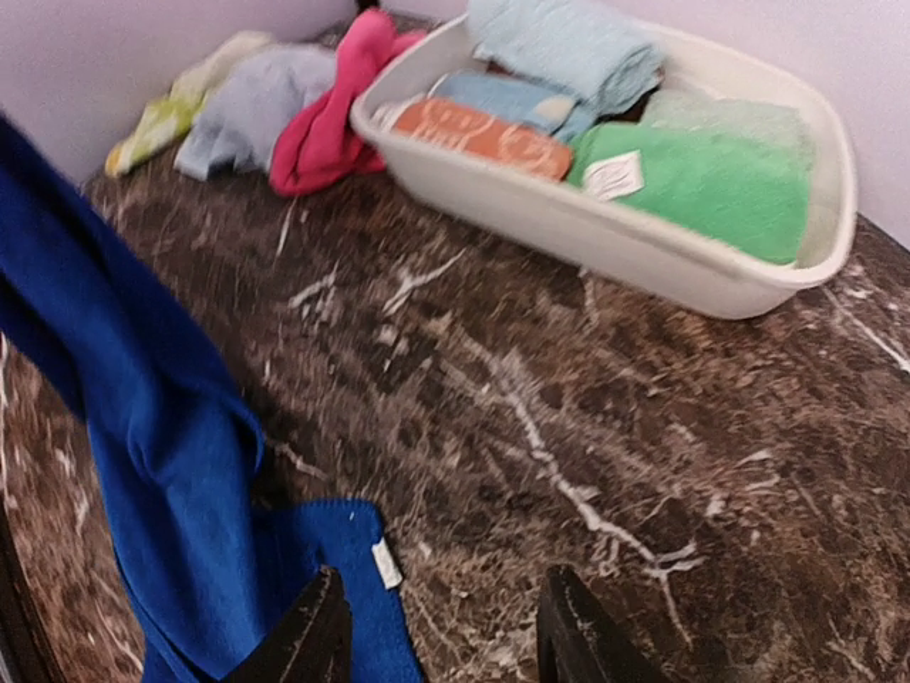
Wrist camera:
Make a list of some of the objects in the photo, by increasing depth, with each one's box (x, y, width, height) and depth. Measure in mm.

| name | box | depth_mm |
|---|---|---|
| dark blue cloth | [0, 115, 421, 568] | 220 |
| green folded cloth | [566, 124, 244, 141] | 230 |
| white plastic bin | [351, 17, 506, 302] | 253 |
| light blue folded cloth | [468, 0, 196, 115] | 302 |
| orange folded cloth | [391, 98, 182, 83] | 314 |
| light blue folded cloth | [429, 71, 168, 71] | 330 |
| red cloth | [270, 10, 155, 186] | 343 |
| light gray cloth | [175, 44, 161, 137] | 401 |
| yellow cloth | [105, 31, 169, 145] | 496 |

